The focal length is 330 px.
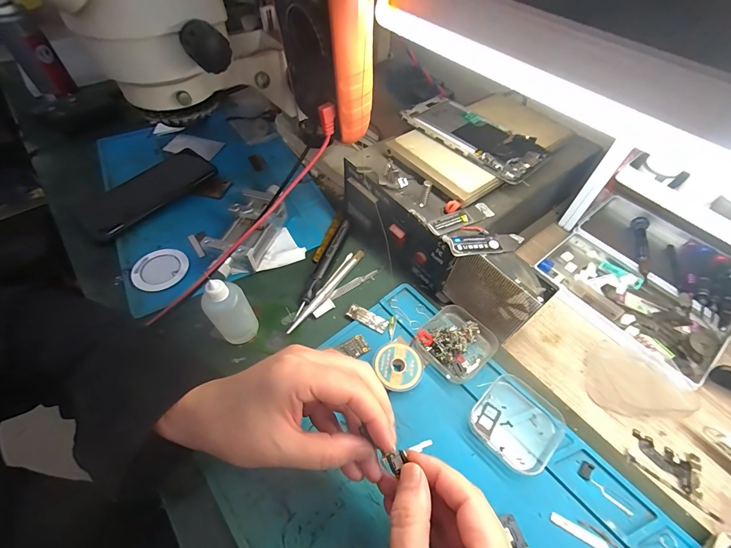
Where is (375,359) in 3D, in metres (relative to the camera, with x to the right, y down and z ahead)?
(0.010, 0.078, 0.300)

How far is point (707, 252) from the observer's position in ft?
1.254

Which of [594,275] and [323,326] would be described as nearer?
[323,326]

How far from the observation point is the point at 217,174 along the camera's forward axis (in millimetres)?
449

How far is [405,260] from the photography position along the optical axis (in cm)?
35.3

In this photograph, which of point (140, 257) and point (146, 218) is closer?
point (140, 257)

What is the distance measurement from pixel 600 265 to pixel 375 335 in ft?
0.924

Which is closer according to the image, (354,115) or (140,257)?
(354,115)

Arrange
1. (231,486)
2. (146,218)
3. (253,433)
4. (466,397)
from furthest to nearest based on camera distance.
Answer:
(146,218) > (466,397) > (231,486) > (253,433)

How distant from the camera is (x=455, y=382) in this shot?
0.975 feet

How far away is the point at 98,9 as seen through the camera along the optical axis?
0.233m

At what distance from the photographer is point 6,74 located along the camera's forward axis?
58.8cm

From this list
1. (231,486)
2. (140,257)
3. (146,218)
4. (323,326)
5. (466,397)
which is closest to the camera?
(231,486)

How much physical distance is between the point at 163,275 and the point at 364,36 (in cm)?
30.6

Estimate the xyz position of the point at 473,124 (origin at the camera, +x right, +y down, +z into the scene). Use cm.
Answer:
(11.7, -16.1, 35.3)

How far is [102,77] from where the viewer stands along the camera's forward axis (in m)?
0.593

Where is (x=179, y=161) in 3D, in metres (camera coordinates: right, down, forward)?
(-0.258, -0.156, 0.454)

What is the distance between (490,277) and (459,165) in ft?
0.392

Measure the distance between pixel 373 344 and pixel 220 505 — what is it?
6.86 inches

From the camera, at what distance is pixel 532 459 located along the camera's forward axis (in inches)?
10.31

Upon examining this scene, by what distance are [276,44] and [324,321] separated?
0.301 metres

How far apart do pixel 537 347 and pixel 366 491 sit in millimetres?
211

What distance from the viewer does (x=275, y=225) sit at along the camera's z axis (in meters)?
0.393
